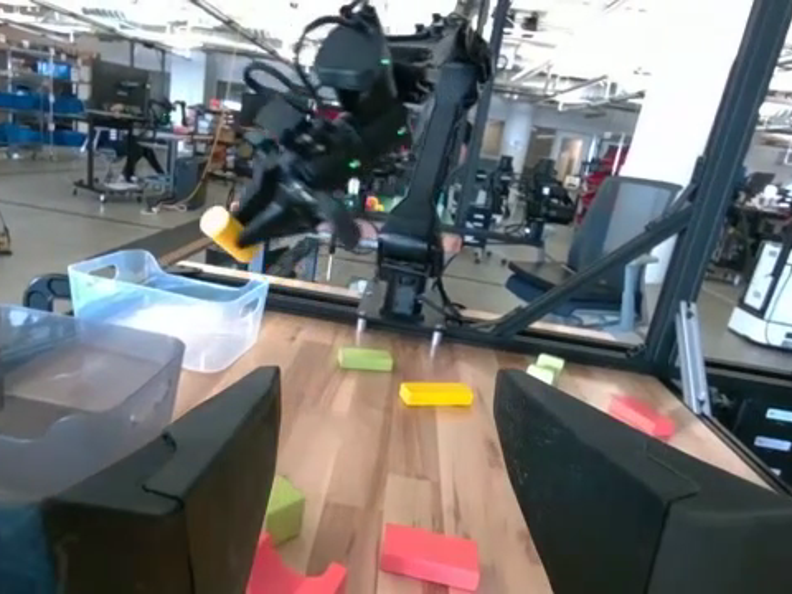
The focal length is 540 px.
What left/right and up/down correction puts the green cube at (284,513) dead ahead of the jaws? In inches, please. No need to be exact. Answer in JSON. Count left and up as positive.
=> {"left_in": 2, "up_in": -7}
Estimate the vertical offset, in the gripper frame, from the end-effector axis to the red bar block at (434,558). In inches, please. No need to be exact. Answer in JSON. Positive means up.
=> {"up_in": -8}
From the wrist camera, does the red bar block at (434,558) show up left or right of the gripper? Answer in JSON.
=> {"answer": "right"}
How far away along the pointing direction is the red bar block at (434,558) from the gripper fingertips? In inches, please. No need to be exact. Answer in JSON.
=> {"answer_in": 6}
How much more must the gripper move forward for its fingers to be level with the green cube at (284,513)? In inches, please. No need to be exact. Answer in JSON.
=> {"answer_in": 7}
